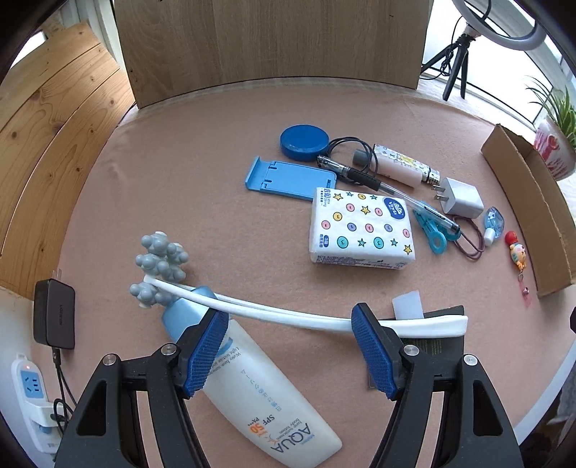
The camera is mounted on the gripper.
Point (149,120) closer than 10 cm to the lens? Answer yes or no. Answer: no
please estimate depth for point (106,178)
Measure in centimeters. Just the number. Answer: 20.6
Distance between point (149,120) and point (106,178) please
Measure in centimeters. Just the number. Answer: 12.1
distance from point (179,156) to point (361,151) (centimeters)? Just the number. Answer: 19.5
